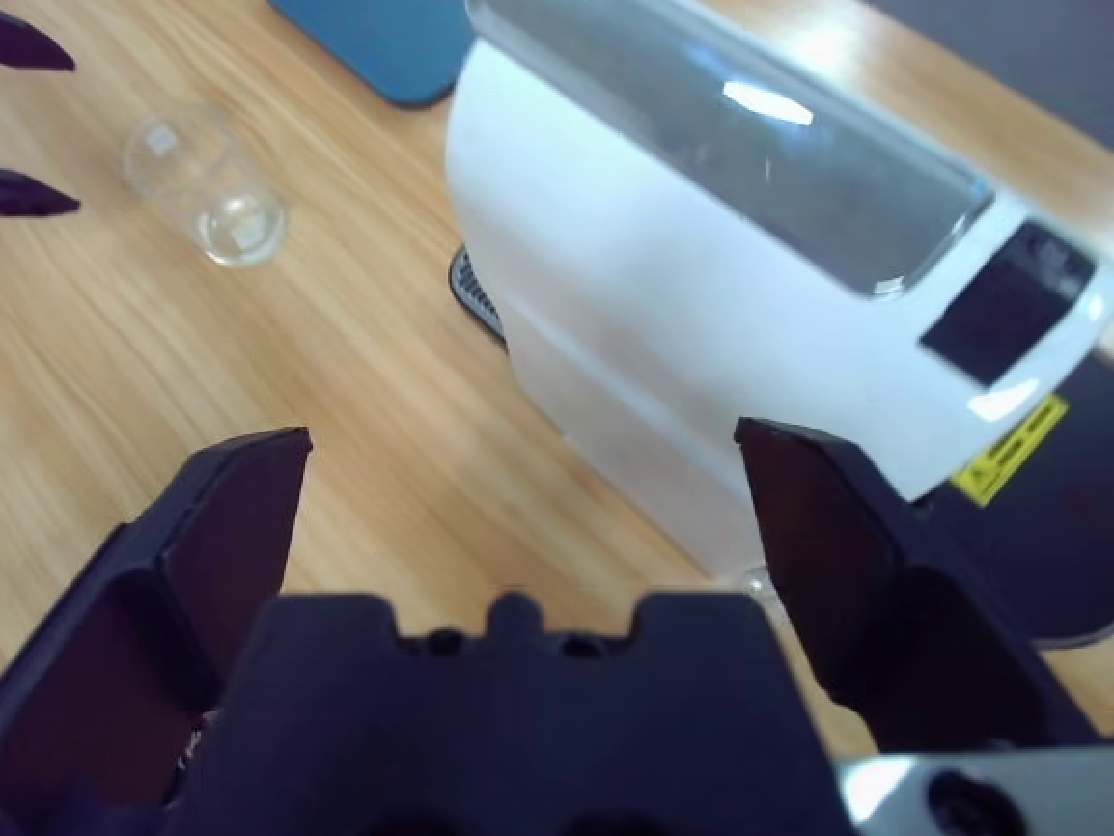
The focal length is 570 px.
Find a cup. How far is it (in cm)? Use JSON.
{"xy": [207, 188], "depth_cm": 45.0}
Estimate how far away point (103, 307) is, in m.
0.434
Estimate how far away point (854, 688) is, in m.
0.085
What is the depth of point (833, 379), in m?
0.152
